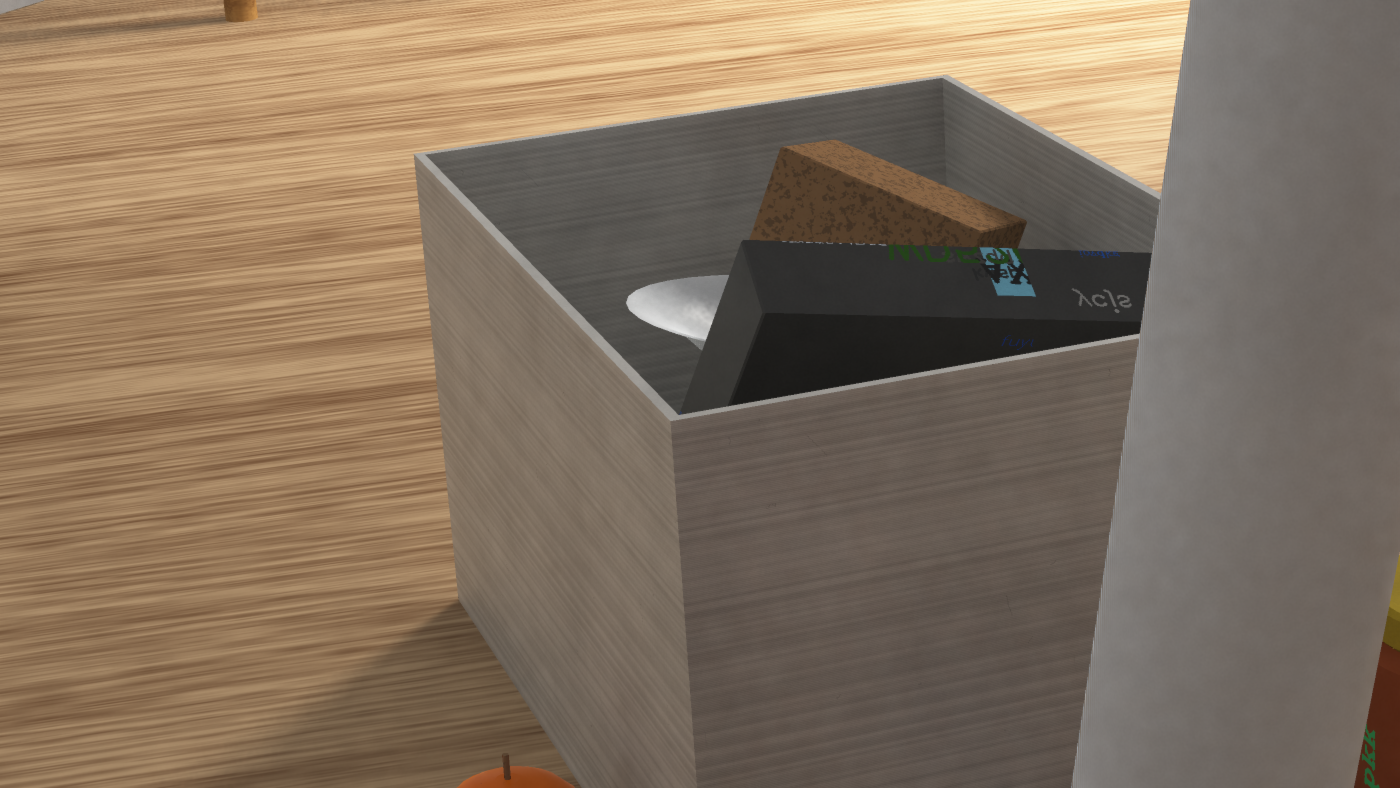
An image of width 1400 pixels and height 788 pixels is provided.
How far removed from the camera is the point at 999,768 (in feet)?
3.662

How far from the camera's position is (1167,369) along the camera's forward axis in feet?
2.533

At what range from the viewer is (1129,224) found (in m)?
1.264

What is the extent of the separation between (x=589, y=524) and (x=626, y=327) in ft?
0.891

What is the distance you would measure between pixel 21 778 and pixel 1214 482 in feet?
2.270

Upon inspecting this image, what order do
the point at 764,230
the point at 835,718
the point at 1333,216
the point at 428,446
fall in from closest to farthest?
the point at 1333,216 < the point at 835,718 < the point at 764,230 < the point at 428,446

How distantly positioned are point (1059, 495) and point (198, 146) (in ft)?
4.243

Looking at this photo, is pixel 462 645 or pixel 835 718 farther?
pixel 462 645

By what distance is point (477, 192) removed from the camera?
4.535ft

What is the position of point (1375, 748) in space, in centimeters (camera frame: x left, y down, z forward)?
(-23.8, 12.5, 107.3)

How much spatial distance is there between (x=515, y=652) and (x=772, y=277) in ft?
0.954

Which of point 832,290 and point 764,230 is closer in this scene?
point 832,290

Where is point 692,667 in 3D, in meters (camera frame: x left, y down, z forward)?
(0.003, 0.095, 1.062)

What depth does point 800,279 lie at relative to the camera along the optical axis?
44.25 inches

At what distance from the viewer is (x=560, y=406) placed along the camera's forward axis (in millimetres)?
1180

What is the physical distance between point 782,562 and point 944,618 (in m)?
0.069

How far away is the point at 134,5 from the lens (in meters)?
2.733

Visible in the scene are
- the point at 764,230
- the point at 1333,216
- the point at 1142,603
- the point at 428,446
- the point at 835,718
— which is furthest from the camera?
the point at 428,446

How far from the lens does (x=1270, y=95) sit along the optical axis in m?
0.728

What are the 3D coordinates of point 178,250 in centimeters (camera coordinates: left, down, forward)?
(34.5, -9.5, 201.3)

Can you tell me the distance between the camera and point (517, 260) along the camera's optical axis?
1211 millimetres

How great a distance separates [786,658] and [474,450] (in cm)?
31.6
